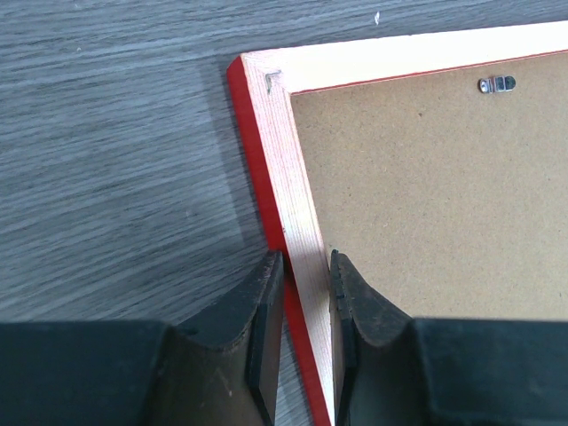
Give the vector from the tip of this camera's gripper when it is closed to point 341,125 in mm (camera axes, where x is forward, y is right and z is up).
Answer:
(8, 16, 55)

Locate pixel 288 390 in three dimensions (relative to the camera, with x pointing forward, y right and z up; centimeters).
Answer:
(16.3, 0.2, -7.6)

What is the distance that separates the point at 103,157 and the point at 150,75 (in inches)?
1.29

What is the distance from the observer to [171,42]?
0.457ft

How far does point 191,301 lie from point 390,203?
0.306 feet

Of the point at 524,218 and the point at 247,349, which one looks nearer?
the point at 247,349

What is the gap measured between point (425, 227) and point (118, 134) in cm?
13.5

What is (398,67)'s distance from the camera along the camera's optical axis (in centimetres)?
15.7

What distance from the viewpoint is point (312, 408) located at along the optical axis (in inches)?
6.44

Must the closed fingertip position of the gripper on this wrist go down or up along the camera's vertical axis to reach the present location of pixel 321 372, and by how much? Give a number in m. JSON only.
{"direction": "down", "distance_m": 0.044}

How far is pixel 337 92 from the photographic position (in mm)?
156

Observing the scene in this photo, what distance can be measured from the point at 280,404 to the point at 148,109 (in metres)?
0.128

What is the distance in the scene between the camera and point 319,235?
146mm

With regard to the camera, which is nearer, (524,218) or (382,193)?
(382,193)

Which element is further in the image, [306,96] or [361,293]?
[306,96]

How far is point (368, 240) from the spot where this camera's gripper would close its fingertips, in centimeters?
3.3

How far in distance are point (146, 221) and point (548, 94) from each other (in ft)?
0.740

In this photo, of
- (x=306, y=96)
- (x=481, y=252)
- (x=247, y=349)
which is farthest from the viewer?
(x=481, y=252)

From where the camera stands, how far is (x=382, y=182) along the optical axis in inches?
6.56

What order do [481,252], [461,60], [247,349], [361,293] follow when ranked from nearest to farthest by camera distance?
1. [247,349]
2. [361,293]
3. [461,60]
4. [481,252]

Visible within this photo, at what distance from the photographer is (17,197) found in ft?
0.405

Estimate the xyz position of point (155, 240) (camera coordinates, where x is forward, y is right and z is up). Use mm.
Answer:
(140, -45, -10)

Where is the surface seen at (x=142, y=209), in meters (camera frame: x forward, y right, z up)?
(0.138, -0.049, 0.001)

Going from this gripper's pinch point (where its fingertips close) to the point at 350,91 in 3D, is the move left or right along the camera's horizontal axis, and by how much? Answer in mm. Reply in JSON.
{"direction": "right", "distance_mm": 20}

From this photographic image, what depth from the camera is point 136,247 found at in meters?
0.137

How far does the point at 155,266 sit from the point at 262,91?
0.239 feet

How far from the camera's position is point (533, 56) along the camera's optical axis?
0.203m
